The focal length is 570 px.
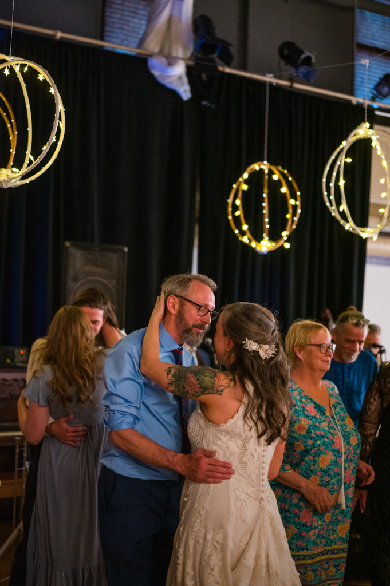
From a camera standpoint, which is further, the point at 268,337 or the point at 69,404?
the point at 69,404

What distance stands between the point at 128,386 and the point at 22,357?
2.92 m

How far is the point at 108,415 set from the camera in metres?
2.33

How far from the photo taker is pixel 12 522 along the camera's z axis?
5090 millimetres

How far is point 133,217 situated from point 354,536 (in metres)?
3.88

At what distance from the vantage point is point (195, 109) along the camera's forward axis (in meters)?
6.61

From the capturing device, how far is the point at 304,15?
737cm

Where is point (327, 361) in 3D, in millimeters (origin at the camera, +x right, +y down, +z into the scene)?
(688, 359, 2984)

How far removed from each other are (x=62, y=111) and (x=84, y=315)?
1.08 m

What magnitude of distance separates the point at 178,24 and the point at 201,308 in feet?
15.2

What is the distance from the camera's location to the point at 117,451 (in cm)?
236

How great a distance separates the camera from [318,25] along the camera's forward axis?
7.46m

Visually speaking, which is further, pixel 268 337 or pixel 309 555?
pixel 309 555

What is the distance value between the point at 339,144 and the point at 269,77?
1.29 meters

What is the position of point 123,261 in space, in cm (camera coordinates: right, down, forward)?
(-72, -31, 578)

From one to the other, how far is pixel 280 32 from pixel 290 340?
538cm

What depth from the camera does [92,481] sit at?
3184 millimetres

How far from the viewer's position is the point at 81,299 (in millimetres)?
3906

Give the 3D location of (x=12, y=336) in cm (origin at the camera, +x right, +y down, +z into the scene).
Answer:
(-182, 44, 573)

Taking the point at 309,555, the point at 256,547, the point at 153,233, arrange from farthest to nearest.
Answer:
1. the point at 153,233
2. the point at 309,555
3. the point at 256,547

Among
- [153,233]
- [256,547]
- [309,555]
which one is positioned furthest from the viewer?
[153,233]

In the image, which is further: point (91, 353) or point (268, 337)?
point (91, 353)

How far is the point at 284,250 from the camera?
713cm
